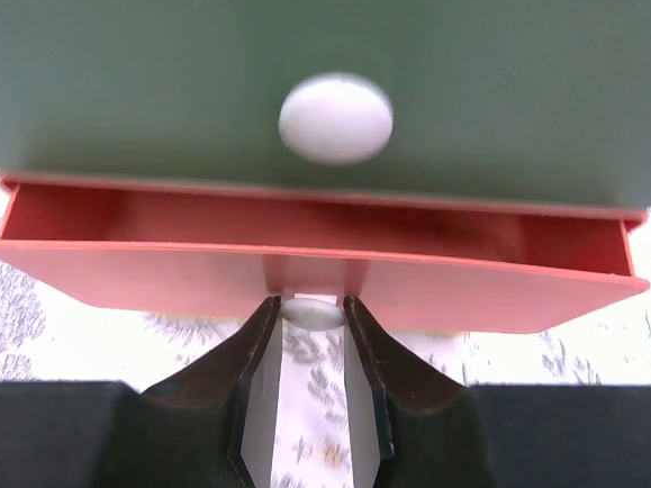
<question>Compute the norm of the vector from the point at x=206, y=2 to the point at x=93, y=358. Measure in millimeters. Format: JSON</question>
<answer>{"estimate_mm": 229}</answer>
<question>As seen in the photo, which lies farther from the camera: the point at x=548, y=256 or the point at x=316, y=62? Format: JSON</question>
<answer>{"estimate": "point at x=548, y=256"}</answer>
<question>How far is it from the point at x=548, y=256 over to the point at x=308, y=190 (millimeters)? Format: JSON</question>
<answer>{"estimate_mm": 104}</answer>
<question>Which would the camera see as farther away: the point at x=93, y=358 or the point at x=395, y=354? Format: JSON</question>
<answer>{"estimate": "point at x=93, y=358"}</answer>
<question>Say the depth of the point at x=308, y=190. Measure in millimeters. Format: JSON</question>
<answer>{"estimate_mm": 120}</answer>
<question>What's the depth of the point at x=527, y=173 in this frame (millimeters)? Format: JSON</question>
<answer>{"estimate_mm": 106}</answer>
